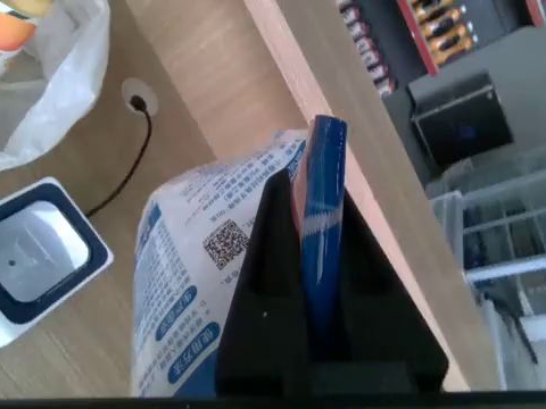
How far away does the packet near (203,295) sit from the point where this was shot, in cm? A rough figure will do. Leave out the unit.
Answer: 11
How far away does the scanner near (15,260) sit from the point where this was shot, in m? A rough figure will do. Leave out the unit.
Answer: 0.28
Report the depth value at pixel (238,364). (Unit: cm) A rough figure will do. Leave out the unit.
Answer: 7
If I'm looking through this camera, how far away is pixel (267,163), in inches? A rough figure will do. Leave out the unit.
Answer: 5
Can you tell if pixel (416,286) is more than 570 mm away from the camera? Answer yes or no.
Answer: No.
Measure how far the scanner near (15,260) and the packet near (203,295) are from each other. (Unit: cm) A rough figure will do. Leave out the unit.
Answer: 25
